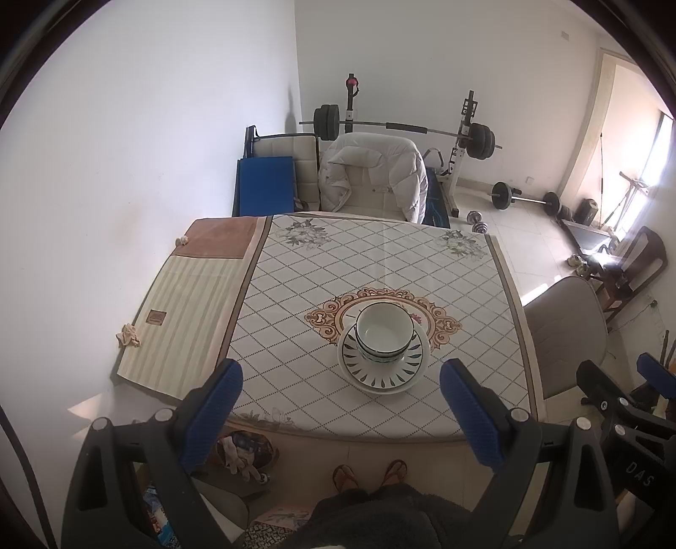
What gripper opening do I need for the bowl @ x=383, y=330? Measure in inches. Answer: About 4.5in.
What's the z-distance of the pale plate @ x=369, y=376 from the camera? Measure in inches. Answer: About 21.5in.
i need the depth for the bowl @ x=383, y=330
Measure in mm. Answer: About 518mm.
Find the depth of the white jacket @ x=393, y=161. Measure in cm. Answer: About 121.0cm.
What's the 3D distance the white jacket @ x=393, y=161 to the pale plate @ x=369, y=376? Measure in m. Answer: About 1.098m.
